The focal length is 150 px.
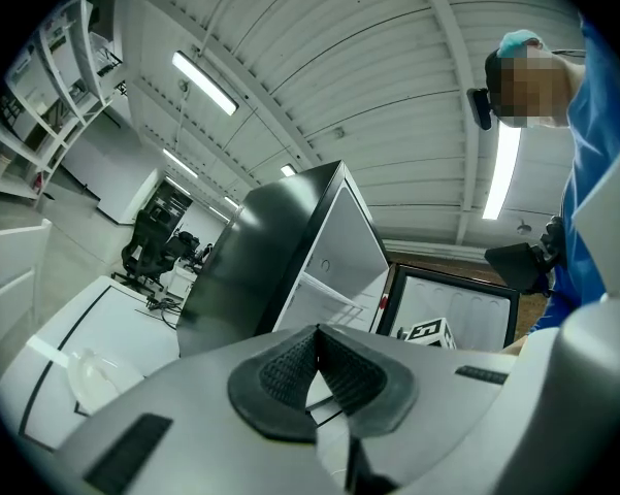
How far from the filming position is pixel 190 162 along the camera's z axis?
3.566 meters

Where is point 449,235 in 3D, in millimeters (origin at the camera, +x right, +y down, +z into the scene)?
(2530, -228, 2256)

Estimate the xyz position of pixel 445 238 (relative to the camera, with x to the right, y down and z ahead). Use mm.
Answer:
(2547, -177, 2378)

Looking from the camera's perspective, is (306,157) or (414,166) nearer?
(414,166)

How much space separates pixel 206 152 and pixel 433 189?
449.3 cm

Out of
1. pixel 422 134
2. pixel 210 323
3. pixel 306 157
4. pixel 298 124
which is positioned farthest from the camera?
pixel 306 157

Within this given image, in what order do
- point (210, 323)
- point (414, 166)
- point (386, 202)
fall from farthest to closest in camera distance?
1. point (386, 202)
2. point (414, 166)
3. point (210, 323)

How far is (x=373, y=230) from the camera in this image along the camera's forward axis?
0.354m

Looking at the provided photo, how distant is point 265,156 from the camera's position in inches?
102.55

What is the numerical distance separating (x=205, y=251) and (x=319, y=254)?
545.5 centimetres

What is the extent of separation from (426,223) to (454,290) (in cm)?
263.7

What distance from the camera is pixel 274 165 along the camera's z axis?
2760 millimetres

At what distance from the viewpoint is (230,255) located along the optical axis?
29.4 cm

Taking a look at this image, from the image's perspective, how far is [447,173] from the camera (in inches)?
56.09

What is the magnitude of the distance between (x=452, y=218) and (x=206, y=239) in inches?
243.61

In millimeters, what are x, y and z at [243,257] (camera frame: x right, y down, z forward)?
(-111, 16, 252)

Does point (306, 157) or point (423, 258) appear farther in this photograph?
point (423, 258)

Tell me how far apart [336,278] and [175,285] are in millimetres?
2850

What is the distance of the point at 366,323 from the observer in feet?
1.429

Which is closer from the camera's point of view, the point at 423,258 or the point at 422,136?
the point at 422,136

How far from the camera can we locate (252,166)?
303.6 cm

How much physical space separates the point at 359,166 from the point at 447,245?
6.235ft

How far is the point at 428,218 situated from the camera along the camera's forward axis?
2.212 metres
